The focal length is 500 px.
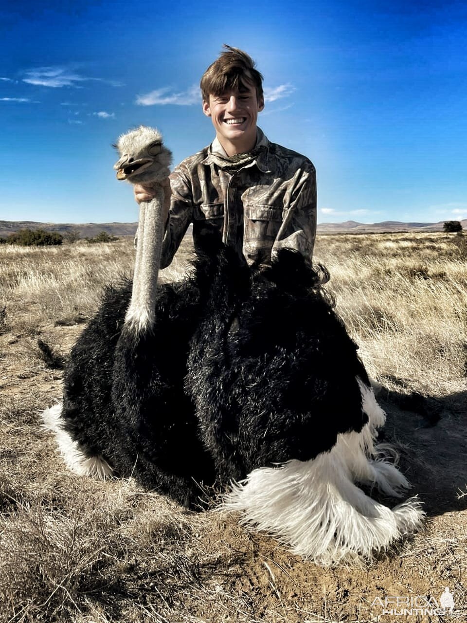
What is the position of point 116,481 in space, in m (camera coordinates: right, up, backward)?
(-0.67, -0.97, -2.87)

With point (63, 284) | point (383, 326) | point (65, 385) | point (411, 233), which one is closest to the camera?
point (65, 385)

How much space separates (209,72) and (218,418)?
2092 millimetres

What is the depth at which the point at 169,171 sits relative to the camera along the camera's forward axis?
242 cm

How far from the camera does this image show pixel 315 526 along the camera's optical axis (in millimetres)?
2244

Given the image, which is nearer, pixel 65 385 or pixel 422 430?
pixel 65 385

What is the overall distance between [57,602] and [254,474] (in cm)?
91

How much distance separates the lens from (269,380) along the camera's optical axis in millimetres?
2154

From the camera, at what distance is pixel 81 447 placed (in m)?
2.83

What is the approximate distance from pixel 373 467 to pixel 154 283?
4.95 ft

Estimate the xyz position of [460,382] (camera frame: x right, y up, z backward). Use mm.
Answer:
(1999, -623, -4438)

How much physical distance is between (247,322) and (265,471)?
652 millimetres

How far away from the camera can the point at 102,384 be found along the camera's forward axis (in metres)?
2.55

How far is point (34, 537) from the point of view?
2080 millimetres

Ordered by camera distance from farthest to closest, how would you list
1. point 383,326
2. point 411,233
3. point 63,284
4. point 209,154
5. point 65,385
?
1. point 411,233
2. point 63,284
3. point 383,326
4. point 209,154
5. point 65,385

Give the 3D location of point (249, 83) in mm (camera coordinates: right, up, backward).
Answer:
(96, 1382, -3062)

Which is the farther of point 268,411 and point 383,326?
point 383,326

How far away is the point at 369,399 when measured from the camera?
2.84 metres

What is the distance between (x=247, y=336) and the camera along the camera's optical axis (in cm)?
222

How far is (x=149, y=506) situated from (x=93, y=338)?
0.91 m

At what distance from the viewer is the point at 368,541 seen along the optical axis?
2225mm

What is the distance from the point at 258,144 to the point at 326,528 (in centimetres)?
230

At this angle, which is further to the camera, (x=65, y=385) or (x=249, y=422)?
(x=65, y=385)
